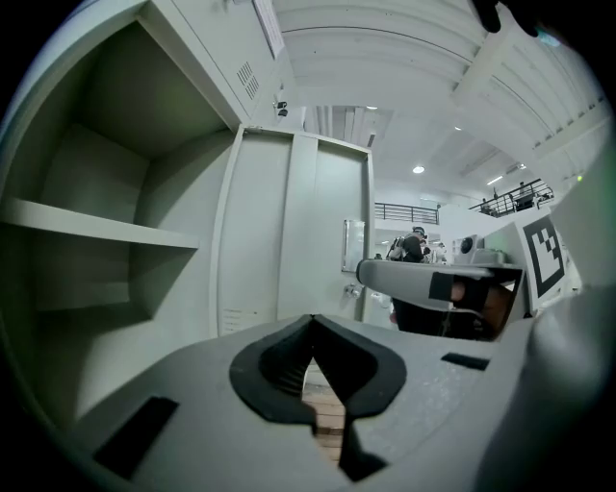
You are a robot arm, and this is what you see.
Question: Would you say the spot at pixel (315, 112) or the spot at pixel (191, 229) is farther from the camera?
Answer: The spot at pixel (315, 112)

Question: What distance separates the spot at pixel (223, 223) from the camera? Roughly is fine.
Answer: About 21 cm

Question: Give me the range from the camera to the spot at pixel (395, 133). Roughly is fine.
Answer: About 375 cm

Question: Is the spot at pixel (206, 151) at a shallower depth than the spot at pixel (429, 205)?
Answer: Yes

